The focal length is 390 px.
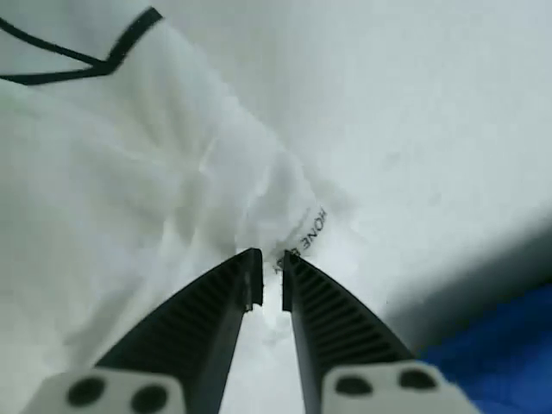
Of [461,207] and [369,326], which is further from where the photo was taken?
[461,207]

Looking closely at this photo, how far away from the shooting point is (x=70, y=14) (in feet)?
0.40

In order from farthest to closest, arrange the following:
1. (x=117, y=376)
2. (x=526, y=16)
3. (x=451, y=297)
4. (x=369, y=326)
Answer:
1. (x=451, y=297)
2. (x=526, y=16)
3. (x=369, y=326)
4. (x=117, y=376)

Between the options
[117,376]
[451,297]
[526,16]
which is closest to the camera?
[117,376]

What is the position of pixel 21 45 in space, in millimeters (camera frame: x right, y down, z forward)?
(-80, -50, 125)

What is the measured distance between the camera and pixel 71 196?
14.3cm

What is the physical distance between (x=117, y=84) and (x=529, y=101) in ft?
0.46

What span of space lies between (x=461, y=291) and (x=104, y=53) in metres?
0.16

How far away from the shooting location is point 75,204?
5.64 inches

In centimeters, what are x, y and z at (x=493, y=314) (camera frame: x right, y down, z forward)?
(8.4, 4.3, 14.9)

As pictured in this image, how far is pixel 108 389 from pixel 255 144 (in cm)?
8.7

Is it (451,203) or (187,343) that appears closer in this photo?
(187,343)

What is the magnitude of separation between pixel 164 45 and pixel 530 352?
0.518 ft

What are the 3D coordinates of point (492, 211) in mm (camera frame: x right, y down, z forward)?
(83, 4, 148)

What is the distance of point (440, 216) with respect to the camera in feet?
0.49

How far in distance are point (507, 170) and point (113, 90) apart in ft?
0.46

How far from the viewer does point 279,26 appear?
125 millimetres

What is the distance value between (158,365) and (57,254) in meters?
0.09

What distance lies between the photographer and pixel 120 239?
0.15 m

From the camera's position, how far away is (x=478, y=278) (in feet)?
0.52

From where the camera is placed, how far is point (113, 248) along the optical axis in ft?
0.48

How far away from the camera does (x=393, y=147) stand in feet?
0.46
